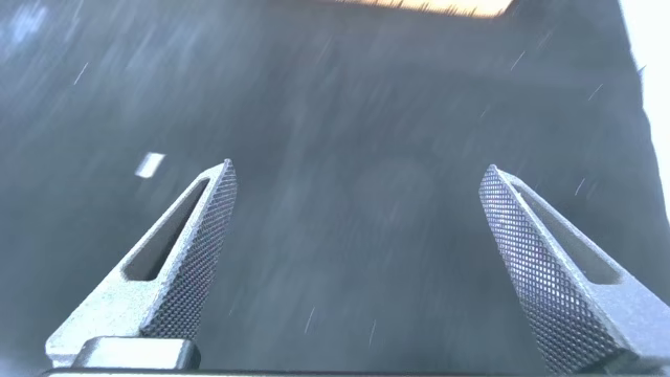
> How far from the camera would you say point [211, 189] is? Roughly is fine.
roughly 11cm
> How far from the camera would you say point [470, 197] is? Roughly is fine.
roughly 31cm
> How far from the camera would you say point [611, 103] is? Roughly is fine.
roughly 34cm
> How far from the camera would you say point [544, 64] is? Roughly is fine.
roughly 36cm
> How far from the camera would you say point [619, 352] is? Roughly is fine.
roughly 7cm
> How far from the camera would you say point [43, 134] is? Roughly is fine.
roughly 36cm
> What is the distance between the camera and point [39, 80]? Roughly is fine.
roughly 40cm
